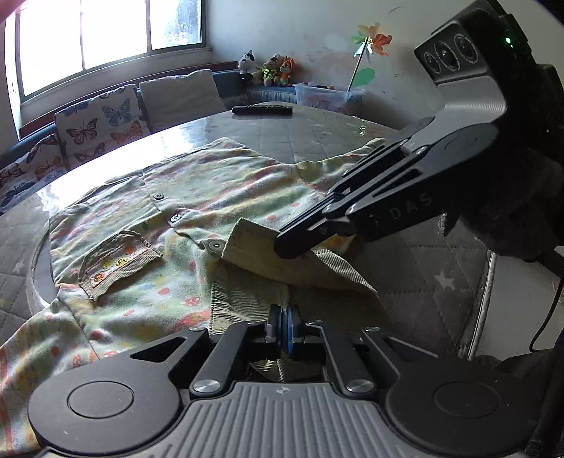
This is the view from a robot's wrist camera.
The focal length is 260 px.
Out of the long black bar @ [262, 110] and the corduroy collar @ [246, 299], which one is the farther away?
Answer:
The long black bar.
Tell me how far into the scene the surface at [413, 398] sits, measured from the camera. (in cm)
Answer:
5.0 cm.
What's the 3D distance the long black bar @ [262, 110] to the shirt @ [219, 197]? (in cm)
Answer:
45.3 cm.
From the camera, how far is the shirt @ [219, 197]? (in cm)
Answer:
30.2 cm.
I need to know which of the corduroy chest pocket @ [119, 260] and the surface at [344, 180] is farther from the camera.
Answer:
The corduroy chest pocket @ [119, 260].
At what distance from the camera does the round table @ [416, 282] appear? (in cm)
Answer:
20.6 cm.
